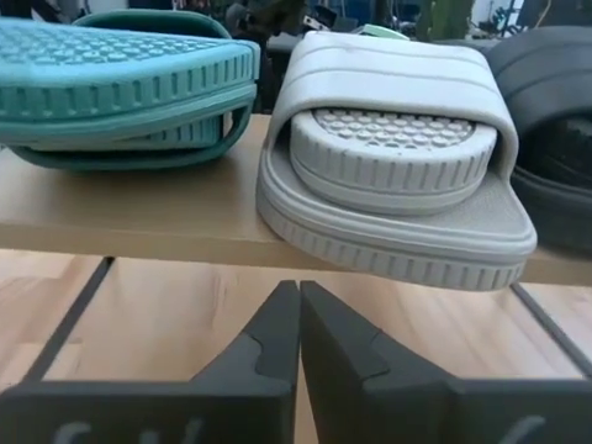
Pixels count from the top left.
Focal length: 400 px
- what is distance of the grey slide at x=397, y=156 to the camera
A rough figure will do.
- 14 cm.
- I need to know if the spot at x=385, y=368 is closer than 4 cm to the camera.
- No.
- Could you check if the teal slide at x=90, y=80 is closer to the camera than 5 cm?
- No.
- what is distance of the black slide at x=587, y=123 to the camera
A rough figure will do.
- 17 cm.
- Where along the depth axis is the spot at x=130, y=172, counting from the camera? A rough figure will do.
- 19 cm.
